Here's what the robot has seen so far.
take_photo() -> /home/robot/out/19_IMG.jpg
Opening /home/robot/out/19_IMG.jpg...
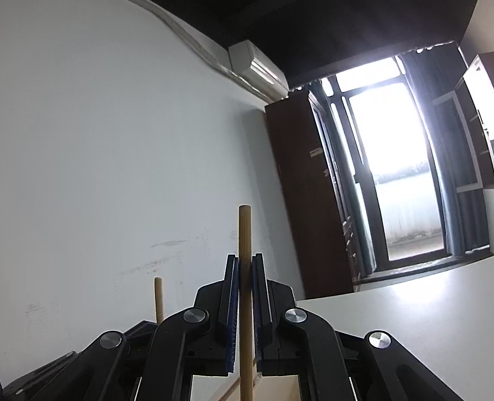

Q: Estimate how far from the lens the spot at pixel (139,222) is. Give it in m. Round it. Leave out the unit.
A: 1.0
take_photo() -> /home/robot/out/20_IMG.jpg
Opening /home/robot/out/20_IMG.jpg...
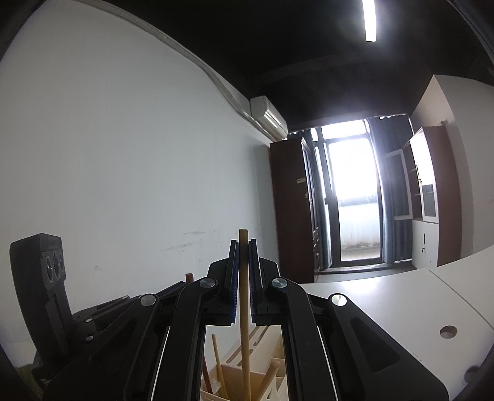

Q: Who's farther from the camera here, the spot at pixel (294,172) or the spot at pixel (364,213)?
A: spot at pixel (364,213)
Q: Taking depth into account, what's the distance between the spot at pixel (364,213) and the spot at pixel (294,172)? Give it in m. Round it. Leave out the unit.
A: 1.6
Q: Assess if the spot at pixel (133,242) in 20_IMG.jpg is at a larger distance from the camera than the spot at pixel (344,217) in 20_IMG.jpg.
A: No
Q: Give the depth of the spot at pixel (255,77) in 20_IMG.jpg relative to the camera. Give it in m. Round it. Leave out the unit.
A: 2.1
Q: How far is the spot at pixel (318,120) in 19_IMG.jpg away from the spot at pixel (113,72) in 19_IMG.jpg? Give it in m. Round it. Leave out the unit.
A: 1.8
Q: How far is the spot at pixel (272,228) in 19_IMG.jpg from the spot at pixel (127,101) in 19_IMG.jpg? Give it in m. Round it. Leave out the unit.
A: 1.3
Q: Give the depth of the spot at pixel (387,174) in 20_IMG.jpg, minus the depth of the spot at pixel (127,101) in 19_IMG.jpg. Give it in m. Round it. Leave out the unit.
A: 1.3
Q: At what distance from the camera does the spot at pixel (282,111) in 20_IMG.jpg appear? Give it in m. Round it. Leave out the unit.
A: 2.7
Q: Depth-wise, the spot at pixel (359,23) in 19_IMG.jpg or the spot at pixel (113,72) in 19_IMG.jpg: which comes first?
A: spot at pixel (113,72) in 19_IMG.jpg
